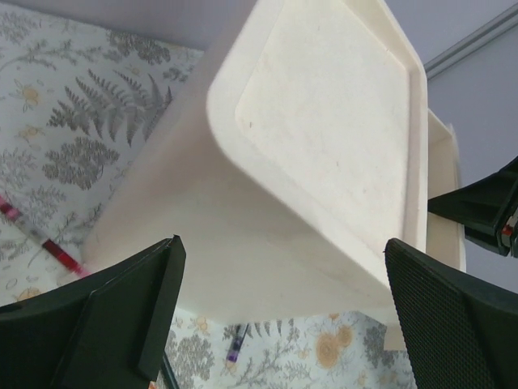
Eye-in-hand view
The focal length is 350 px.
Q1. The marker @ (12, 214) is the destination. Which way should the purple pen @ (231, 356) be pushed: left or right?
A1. left

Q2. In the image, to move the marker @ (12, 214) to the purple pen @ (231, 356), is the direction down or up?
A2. down

